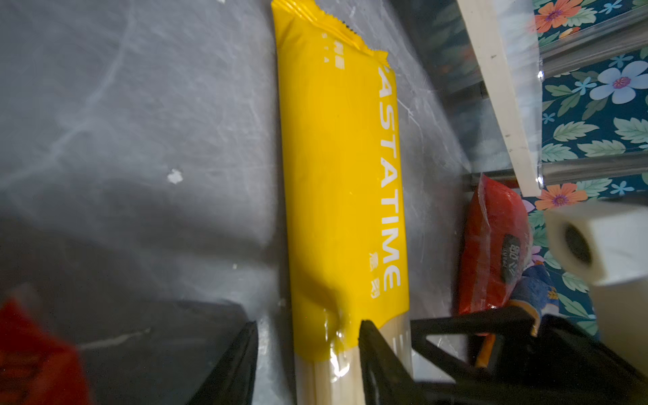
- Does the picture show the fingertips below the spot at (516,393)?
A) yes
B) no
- B) no
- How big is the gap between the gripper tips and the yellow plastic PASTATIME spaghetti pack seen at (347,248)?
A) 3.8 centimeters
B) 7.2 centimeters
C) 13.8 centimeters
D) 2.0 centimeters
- A) 3.8 centimeters
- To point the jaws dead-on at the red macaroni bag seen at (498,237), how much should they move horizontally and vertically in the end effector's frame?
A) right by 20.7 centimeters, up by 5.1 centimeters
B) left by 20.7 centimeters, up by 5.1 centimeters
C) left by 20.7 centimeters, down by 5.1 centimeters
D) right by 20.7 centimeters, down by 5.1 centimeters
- D) right by 20.7 centimeters, down by 5.1 centimeters
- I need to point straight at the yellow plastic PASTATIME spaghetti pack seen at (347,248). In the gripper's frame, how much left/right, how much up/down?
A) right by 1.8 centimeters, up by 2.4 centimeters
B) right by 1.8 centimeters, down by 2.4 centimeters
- A) right by 1.8 centimeters, up by 2.4 centimeters
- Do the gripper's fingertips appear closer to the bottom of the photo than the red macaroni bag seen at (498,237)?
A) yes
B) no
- A) yes
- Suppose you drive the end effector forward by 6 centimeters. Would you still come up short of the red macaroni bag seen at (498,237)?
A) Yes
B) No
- A) Yes
